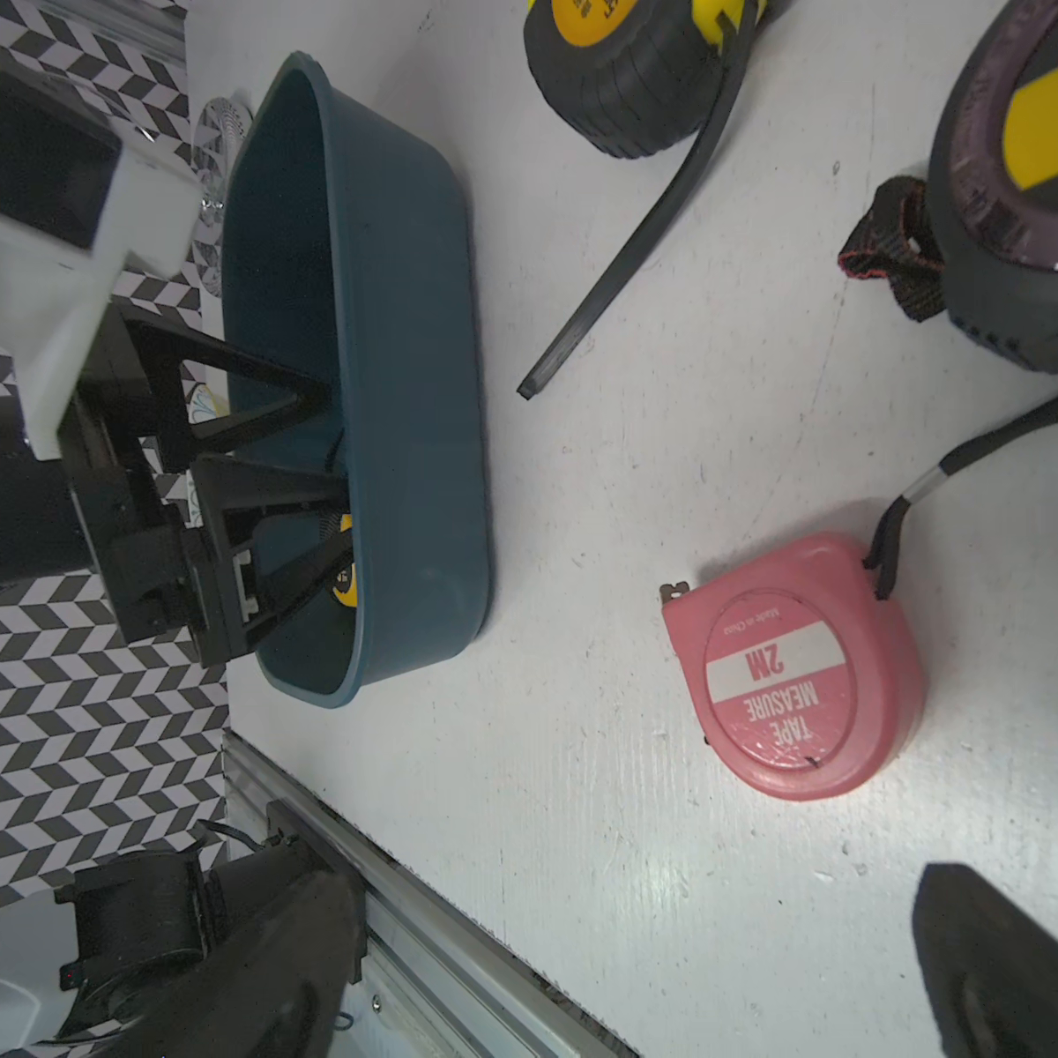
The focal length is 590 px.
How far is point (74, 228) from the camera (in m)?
0.167
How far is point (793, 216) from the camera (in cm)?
15.4
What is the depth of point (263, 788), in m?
0.554
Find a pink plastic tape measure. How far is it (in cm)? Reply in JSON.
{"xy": [800, 663], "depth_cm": 13.9}
